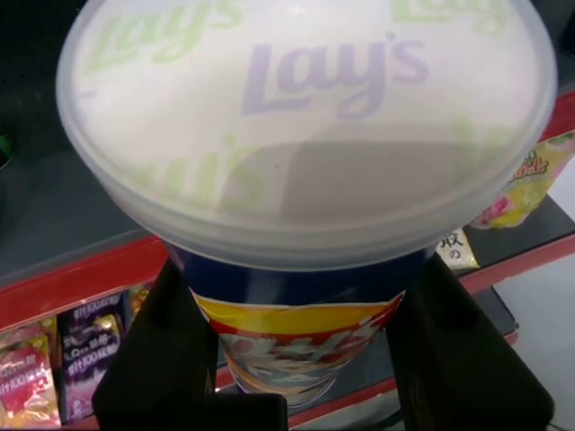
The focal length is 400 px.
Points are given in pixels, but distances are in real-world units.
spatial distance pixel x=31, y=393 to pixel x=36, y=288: 0.472 m
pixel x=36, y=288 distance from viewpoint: 0.334 m
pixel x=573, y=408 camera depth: 1.068 m
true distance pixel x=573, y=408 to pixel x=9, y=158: 1.342 m
